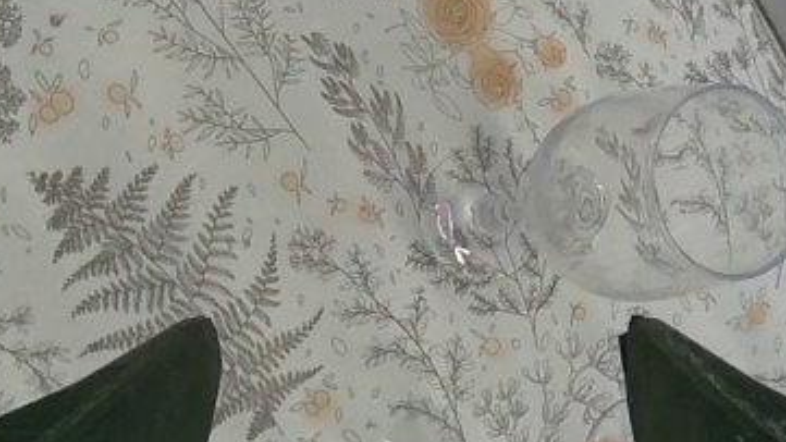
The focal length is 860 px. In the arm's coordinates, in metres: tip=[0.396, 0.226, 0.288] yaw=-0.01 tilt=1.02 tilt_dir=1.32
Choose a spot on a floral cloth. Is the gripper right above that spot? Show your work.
Floral cloth: at (129, 20)
Spot straight below the gripper: (220, 321)
Error right in the picture ≈ -0.045 m
Error up in the picture ≈ 0.138 m
Picture right, in the arm's axes = (cos(yaw), sin(yaw)) = (cos(-0.01), sin(-0.01)) = (1.000, -0.010)
Picture up, in the arm's axes = (-sin(yaw), cos(yaw)) = (0.010, 1.000)
Move = error right × picture right + error up × picture up = -0.045 × (1.000, -0.010) + 0.138 × (0.010, 1.000) = (-0.044, 0.138) m
Target = tip + move = (0.396, 0.226) + (-0.044, 0.138) = (0.352, 0.364) m
Distance to move = √((-0.044)² + 0.138²) = 0.145 m
Lined up (within 0.02 m)? 0.145 ≥ 0.02, so no
